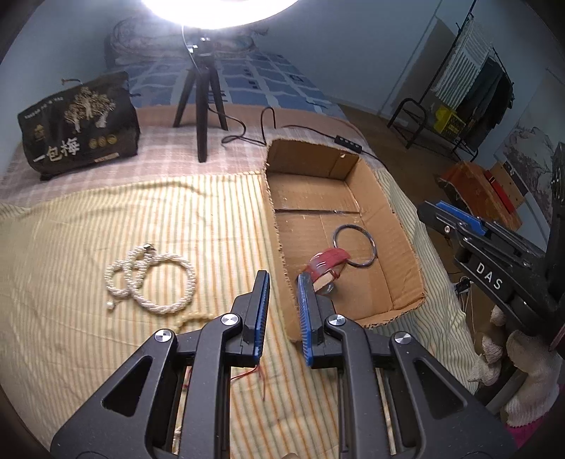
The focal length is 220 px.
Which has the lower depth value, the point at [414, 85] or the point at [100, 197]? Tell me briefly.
The point at [100, 197], it seems.
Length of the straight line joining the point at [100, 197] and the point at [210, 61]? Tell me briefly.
My estimate is 26.0 centimeters.
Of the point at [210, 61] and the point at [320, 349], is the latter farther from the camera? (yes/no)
No.
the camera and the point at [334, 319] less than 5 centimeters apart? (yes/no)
No.
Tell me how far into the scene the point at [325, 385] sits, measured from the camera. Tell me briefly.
18.2 centimeters.
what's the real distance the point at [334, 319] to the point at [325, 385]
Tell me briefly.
They're about 17.4 centimeters apart.
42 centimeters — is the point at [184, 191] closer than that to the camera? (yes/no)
Yes.
